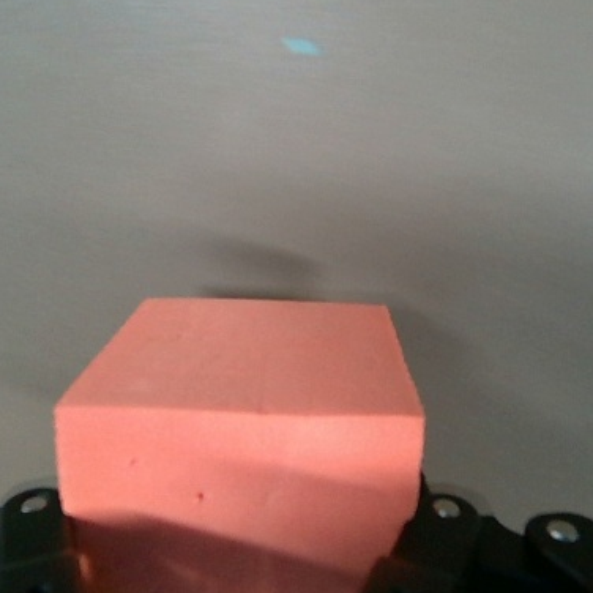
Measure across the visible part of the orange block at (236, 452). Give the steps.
True span ≈ 6.3 cm
Edges: (57, 452), (421, 452)
Span in pixels = 421 − 57 = 364 px
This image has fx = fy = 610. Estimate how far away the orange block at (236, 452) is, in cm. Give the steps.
Distance = focal length × true span / span in pixels = 610 × 6.3 / 364 = 10.6 cm
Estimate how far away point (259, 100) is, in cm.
18.3
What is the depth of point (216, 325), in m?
0.144
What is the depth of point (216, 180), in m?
0.189
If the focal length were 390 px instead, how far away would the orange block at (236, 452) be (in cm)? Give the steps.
Distance = focal length × true span / span in pixels = 390 × 6.3 / 364 = 6.8 cm
